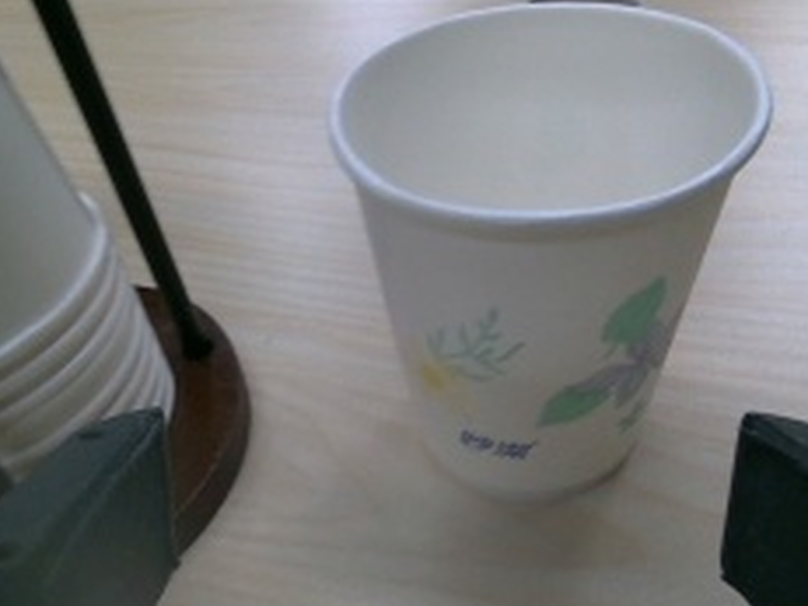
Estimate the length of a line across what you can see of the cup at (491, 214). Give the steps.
Real span: about 6.2 cm
Opposite edges: (333, 148), (688, 298)
Span in pixels = sqrt((688 - 333)^2 + (298 - 148)^2) = 385 px
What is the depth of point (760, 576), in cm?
9.1
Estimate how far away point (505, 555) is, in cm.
15.6
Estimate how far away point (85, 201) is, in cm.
15.4
